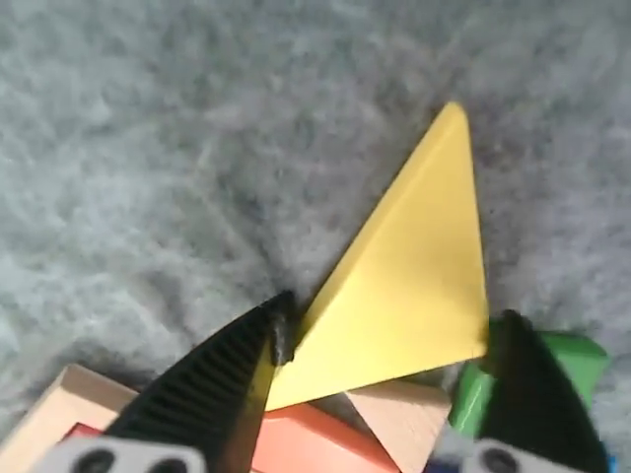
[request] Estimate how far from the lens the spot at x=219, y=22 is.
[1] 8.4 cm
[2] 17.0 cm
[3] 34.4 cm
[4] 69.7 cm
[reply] [1] 8.4 cm
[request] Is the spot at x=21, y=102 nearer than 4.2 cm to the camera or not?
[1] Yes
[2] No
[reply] [2] No
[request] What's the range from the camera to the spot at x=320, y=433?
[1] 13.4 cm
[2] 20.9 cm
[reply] [1] 13.4 cm
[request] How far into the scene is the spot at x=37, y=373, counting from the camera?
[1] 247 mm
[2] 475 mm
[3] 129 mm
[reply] [3] 129 mm
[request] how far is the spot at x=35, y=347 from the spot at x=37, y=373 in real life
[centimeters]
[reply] 1.0 cm.
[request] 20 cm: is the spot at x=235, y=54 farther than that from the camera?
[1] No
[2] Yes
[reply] [1] No
